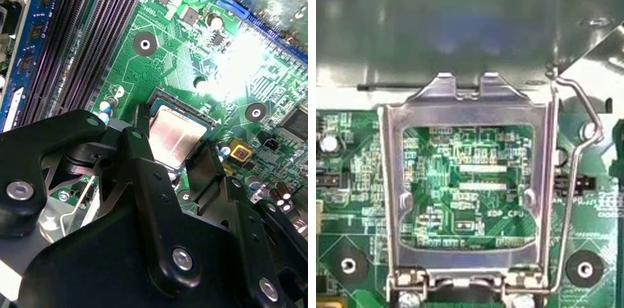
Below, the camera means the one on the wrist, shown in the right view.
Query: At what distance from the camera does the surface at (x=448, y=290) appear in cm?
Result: 15.5
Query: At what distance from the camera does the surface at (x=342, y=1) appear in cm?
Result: 8.6
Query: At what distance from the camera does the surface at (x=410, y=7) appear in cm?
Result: 8.9
